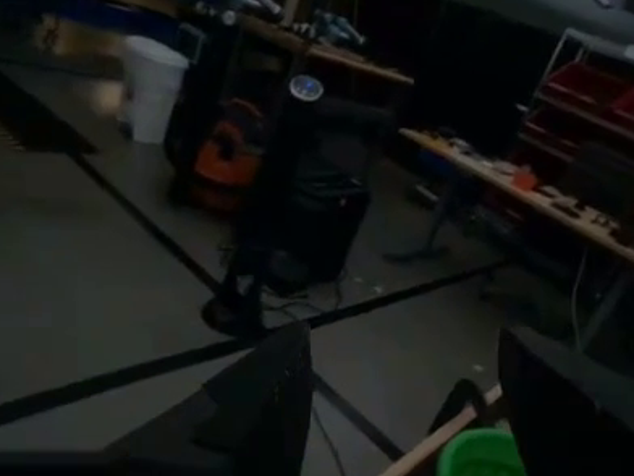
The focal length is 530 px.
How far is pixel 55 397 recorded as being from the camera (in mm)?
1558

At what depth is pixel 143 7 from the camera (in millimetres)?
4721

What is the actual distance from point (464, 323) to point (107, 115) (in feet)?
9.485

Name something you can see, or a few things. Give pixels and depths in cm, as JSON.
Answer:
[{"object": "orange shop vacuum", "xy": [233, 167], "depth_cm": 291.2}]

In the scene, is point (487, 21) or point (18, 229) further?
point (487, 21)

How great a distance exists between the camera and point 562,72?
389.5cm

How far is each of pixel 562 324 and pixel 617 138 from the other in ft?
4.697

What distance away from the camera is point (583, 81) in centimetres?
378.2

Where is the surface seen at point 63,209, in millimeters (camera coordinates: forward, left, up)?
(2552, 1170, 128)

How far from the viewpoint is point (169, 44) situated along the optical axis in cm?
402.6

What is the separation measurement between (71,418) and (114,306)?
57.5cm

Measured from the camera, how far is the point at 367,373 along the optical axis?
7.141 ft

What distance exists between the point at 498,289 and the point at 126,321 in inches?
93.07

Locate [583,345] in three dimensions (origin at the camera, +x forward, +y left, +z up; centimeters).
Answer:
(281.3, -151.2, -61.0)

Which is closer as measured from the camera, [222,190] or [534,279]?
[222,190]

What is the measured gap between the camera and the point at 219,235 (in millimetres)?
2858

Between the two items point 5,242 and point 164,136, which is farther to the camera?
point 164,136

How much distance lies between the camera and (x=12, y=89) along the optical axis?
372.5cm
